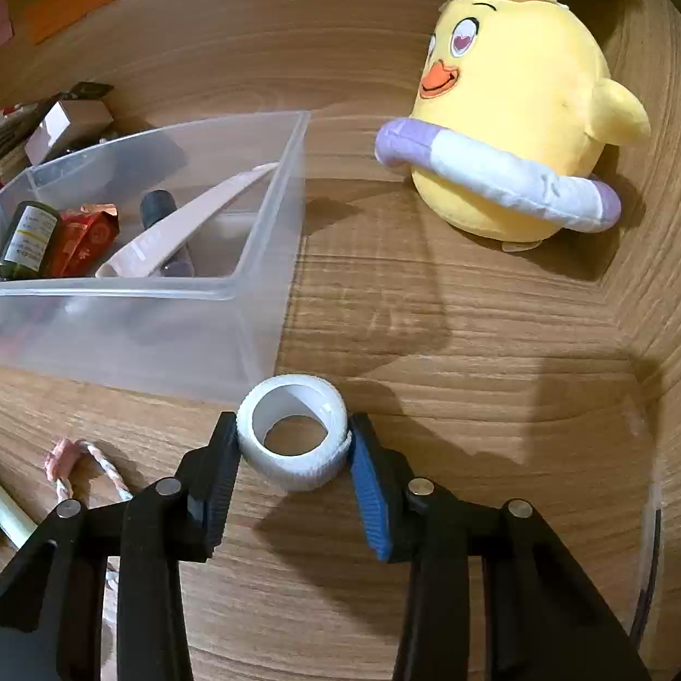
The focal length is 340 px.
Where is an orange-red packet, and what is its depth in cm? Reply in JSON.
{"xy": [85, 232], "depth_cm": 19.9}
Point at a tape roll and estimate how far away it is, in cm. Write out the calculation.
Position in the image: (289, 395)
Edge pixels: (282, 375), (305, 489)
Size in pixels = sqrt((305 - 282)^2 + (489 - 375)^2) = 116 px
Physical size: about 4.1 cm
Distance from the camera = focal length * physical size / size in pixels = 340 * 4.1 / 116 = 12.0 cm
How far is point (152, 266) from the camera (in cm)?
16.5
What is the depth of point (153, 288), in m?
0.083
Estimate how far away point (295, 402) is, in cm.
12.6
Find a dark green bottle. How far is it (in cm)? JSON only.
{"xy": [30, 232], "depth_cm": 17.3}
